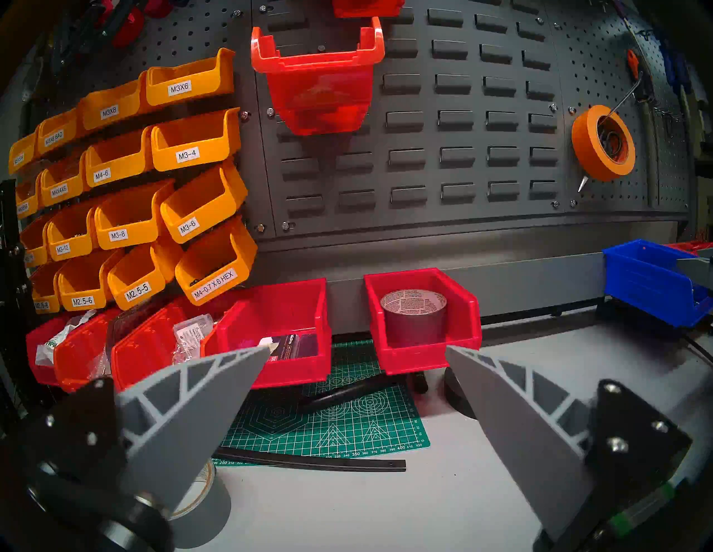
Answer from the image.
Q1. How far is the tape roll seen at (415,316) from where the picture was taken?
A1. 29.7 centimeters

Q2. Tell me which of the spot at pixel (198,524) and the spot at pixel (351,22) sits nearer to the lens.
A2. the spot at pixel (198,524)

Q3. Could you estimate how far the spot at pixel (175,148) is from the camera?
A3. 26.6 centimeters

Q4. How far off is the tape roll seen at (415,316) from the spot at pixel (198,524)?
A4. 28.2 centimeters

